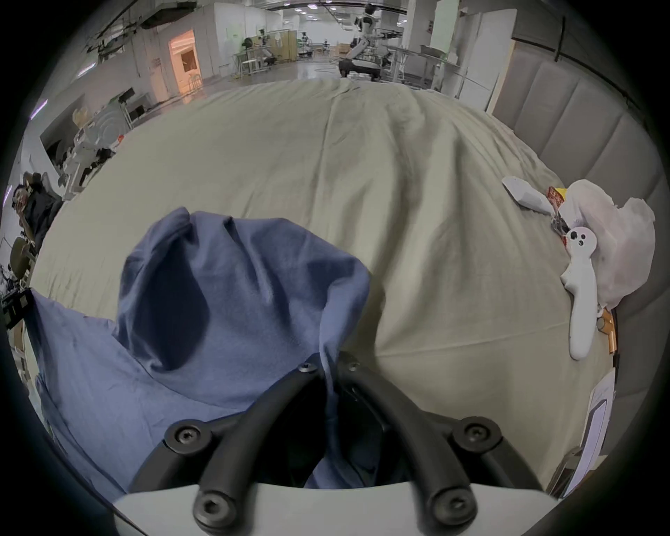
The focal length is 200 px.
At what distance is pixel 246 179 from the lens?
17.8cm

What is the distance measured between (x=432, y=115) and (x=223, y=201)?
1.380 feet

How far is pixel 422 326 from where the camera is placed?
118 mm

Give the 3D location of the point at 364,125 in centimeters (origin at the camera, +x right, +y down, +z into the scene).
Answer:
(4.2, -21.0, 24.1)

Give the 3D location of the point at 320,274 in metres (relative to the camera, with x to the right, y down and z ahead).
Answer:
(-0.009, 0.003, 0.125)

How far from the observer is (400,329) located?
4.57 inches

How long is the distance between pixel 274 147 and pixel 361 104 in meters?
0.226

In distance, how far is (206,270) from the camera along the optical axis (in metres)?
0.129

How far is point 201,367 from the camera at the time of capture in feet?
0.347

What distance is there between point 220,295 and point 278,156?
0.164 metres

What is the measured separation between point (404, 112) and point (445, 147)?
14.5 cm

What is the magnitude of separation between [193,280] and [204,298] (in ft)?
0.063

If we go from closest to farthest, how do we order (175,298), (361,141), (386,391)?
(386,391) < (175,298) < (361,141)

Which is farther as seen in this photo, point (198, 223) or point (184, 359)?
point (198, 223)

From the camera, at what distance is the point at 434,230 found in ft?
0.490

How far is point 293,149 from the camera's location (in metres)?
0.204

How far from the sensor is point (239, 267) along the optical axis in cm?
12.6

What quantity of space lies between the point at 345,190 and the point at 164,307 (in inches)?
7.27

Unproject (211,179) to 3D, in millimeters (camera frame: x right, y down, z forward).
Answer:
(-139, -100, 181)

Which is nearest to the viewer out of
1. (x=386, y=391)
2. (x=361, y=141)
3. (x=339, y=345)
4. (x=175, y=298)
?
(x=386, y=391)

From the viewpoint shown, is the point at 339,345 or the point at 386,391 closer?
the point at 386,391

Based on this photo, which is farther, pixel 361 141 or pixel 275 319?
pixel 361 141

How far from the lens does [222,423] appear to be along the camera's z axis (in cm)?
4.9
